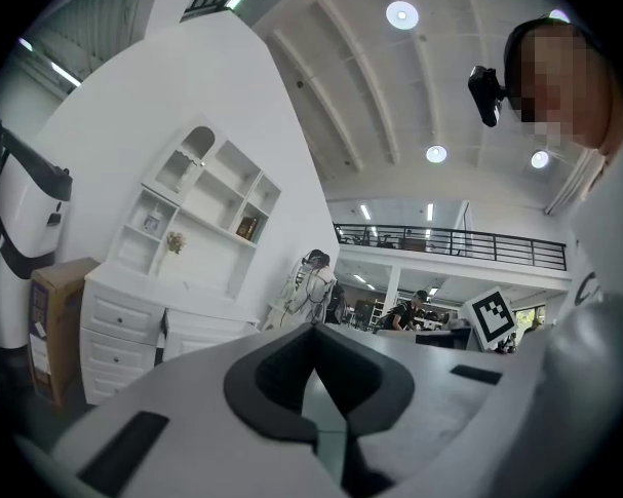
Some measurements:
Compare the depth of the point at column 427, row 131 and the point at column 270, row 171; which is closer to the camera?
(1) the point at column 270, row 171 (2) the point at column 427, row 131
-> 1
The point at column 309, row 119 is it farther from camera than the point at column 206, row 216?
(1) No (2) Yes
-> 2
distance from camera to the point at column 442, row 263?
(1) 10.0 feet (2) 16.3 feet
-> 1
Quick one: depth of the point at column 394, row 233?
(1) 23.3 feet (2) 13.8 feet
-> 2
